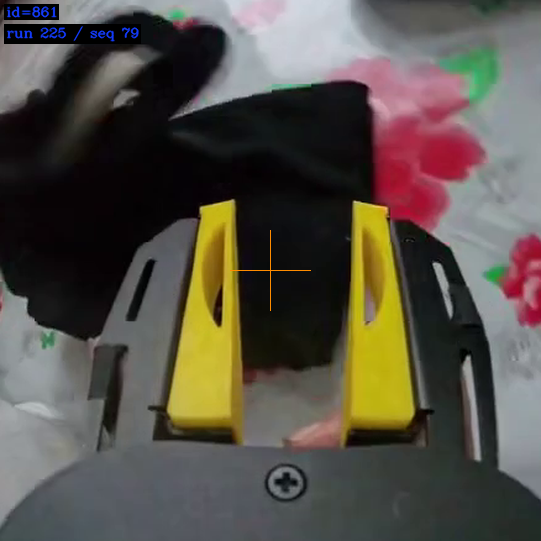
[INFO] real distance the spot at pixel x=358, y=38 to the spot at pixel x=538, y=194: 10.7 inches
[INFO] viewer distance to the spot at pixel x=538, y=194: 9.6 inches
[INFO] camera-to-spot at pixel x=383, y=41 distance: 13.1 inches
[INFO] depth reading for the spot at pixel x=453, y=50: 11.7 inches
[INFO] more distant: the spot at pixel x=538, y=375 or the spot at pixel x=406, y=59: the spot at pixel x=406, y=59
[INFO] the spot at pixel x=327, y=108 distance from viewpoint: 12.5 inches
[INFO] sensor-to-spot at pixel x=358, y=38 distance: 13.7 inches
